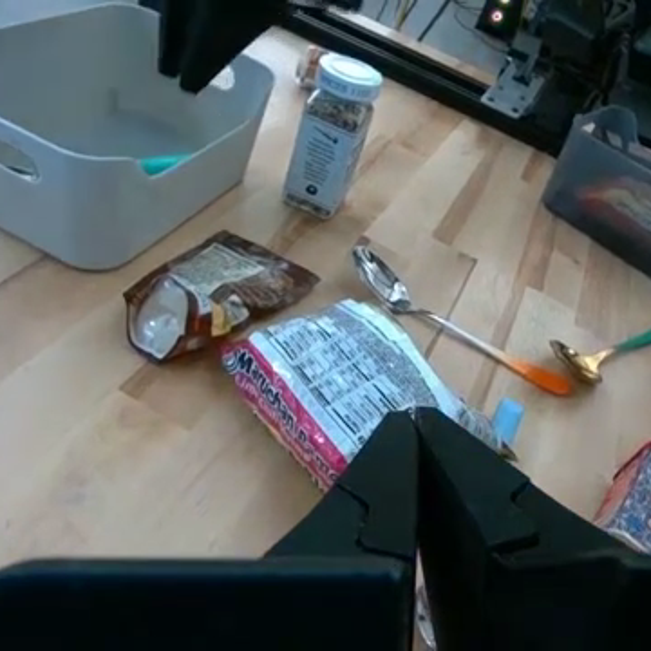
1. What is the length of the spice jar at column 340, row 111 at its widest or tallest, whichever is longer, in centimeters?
11.0 cm
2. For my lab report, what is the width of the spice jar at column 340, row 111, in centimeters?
4.5 cm
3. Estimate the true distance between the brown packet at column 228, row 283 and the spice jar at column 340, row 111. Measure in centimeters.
14.3 cm
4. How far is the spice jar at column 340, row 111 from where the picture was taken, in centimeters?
39.4 cm
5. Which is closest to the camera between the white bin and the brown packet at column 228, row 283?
the brown packet
